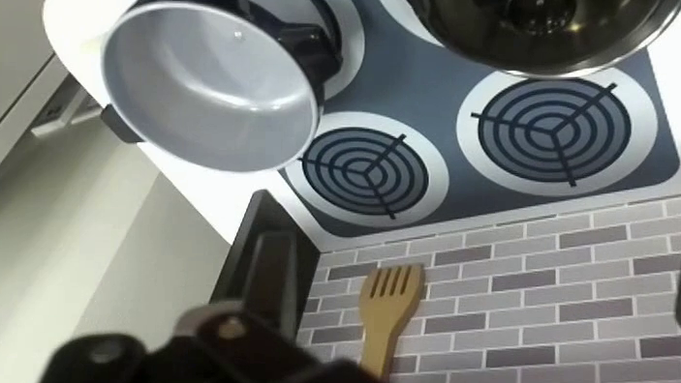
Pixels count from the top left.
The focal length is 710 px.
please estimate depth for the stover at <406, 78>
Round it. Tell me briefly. Looks like 43 cm.
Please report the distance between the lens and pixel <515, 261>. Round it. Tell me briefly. Estimated at 47 cm.
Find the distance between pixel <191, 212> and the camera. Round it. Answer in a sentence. The camera is 83 cm from pixel <191, 212>.
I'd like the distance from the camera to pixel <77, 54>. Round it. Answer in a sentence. It's roughly 49 cm from the lens.
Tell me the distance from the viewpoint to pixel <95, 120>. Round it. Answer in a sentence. That's 102 cm.
